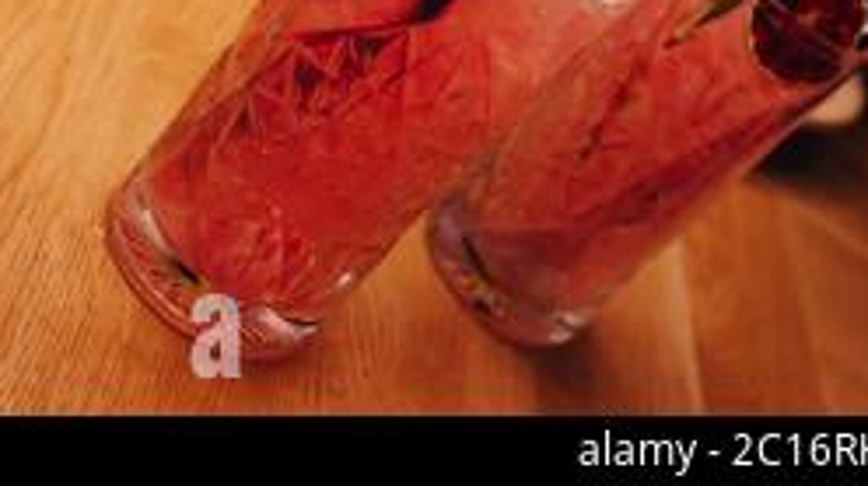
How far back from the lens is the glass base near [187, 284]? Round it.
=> Roughly 0.69 meters.
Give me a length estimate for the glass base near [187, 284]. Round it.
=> Roughly 0.06 meters.
